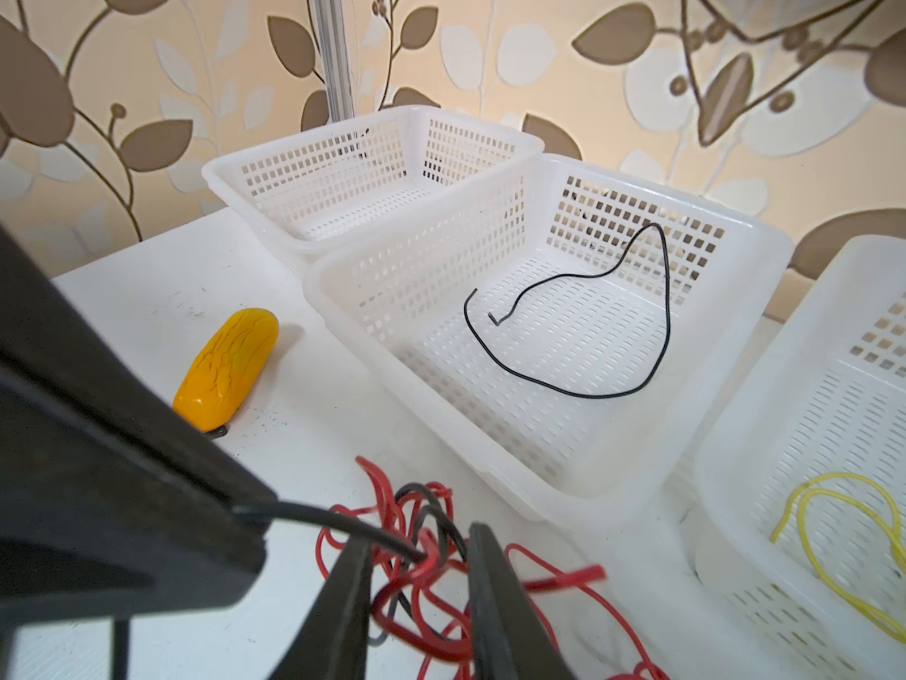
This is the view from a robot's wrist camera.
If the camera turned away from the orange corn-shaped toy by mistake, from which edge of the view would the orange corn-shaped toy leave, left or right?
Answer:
left
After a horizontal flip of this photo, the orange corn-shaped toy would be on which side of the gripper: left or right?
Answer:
right
